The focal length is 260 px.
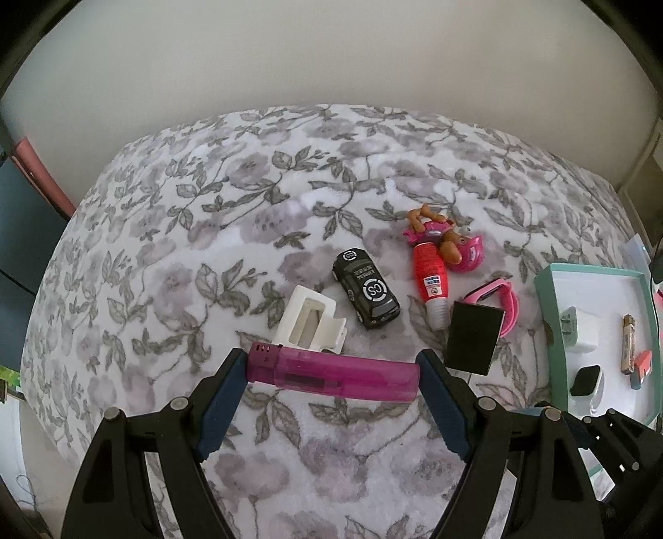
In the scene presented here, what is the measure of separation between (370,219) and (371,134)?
0.164 metres

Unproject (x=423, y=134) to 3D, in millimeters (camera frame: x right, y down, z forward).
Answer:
(138, -223, 311)

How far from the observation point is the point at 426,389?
0.096 meters

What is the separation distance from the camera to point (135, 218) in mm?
295

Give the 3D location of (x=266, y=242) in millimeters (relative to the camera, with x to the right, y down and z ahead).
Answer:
(-64, -42, 247)

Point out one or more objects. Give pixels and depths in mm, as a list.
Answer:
- boxy white plastic clip (311, 321): 186 mm
- glossy black toy car (367, 290): 189 mm
- fuzzy floral blanket (166, 249): 260 mm
- translucent magenta lighter (332, 373): 102 mm
- red cylindrical pen (431, 286): 196 mm

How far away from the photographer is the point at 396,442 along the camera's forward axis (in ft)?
0.533

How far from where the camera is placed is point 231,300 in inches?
8.80

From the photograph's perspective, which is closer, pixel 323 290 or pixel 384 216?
pixel 323 290

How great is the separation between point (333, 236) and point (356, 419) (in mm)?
166

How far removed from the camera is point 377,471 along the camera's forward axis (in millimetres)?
154

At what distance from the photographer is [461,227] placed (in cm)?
23.5

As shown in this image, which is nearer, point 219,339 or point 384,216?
point 219,339

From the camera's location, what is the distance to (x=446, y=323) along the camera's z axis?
0.617 feet

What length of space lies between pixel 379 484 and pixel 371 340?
0.393ft

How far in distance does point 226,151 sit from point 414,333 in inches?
14.23

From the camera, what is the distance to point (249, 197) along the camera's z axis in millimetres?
278

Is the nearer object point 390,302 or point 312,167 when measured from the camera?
point 390,302
